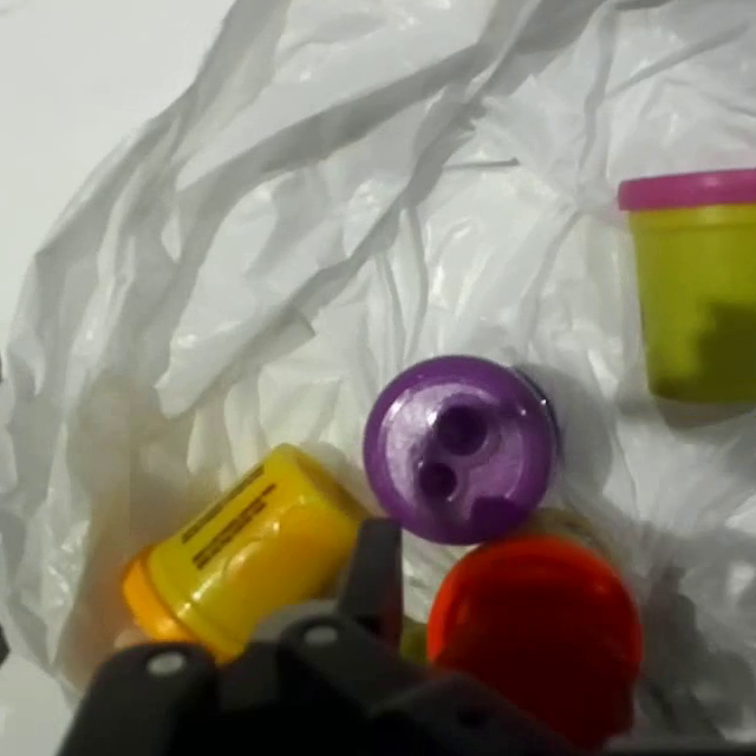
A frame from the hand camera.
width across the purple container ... 4.5 centimeters
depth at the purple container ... 19.9 centimeters
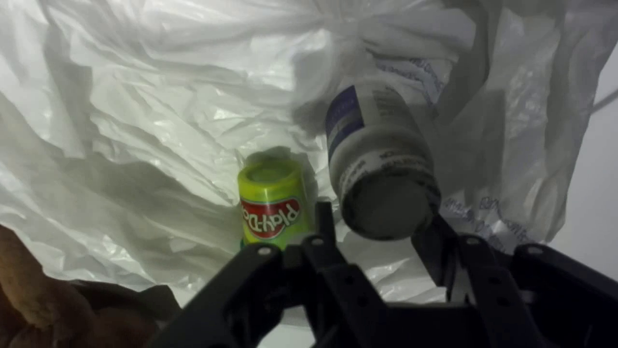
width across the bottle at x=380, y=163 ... 4.2 centimeters
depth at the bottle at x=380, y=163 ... 13.3 centimeters
